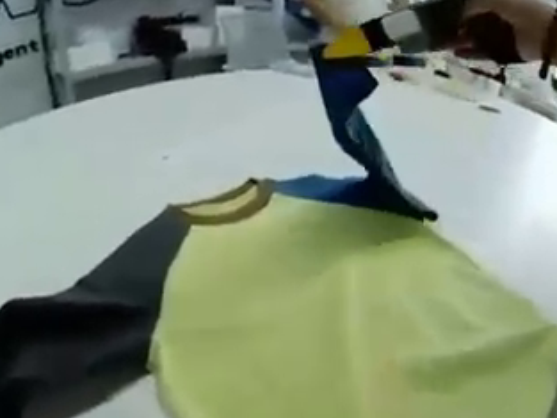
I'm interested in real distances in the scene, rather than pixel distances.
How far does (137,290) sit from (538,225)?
58.4 cm

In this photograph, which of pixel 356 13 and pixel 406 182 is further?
pixel 356 13

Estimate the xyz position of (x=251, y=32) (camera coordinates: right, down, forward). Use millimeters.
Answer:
(-144, -1219, 2387)

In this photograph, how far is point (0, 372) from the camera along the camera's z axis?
0.20m

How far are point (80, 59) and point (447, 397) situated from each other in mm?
2204

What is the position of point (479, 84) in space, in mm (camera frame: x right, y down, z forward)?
(1109, -742, 1806)

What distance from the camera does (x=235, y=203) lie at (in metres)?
0.45

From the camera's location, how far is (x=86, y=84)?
199.2cm

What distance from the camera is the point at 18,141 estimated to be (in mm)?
706

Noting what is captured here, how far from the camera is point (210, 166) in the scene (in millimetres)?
553

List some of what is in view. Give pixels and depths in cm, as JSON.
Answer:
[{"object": "blue sleeve", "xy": [362, 136], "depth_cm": 41.2}]

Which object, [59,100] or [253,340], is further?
[59,100]

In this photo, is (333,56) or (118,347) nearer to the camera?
(118,347)

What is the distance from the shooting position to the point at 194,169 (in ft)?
1.78

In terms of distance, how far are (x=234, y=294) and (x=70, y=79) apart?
198.9 centimetres

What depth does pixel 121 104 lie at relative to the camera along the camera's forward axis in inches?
35.57

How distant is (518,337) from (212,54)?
2.45 meters

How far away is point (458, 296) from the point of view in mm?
342
